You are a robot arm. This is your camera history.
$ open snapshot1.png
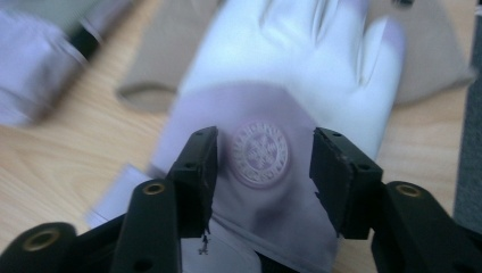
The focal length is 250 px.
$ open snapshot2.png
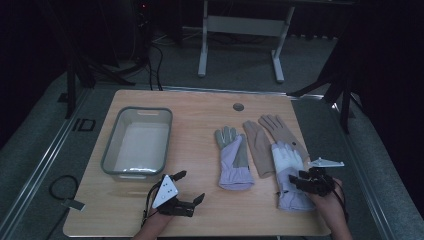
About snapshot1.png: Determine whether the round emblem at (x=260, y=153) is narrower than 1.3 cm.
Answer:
no
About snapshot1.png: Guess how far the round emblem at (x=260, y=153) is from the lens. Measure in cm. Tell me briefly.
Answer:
Roughly 10.2 cm.
